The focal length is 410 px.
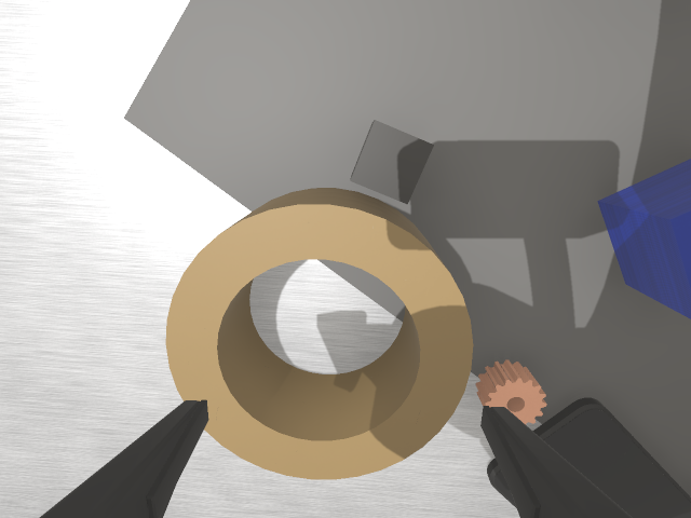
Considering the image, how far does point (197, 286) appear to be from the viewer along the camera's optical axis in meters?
0.145

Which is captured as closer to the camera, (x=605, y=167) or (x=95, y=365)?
(x=605, y=167)

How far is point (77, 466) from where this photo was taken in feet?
0.759

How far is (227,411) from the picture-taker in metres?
0.159

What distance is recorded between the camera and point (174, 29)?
16.5 cm

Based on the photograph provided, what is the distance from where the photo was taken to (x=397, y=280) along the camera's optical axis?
5.60 inches

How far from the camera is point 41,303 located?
0.666 ft

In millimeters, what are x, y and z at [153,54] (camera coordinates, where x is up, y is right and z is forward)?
(85, -80, 169)

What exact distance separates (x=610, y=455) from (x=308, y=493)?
0.163m

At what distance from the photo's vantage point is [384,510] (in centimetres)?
23.4

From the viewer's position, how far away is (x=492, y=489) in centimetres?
22.8

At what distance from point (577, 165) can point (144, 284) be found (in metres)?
0.207

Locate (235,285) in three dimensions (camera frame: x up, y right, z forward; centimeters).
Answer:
(-0.9, -3.9, 14.4)

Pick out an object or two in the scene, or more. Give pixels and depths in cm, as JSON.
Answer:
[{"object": "gear", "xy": [510, 385], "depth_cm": 18.9}, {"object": "phone", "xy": [608, 462], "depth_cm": 20.9}, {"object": "cube", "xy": [391, 162], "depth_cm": 15.4}]

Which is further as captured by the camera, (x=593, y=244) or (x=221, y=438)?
(x=593, y=244)

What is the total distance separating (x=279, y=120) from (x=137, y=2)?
0.072 metres

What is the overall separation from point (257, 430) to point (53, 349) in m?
0.128
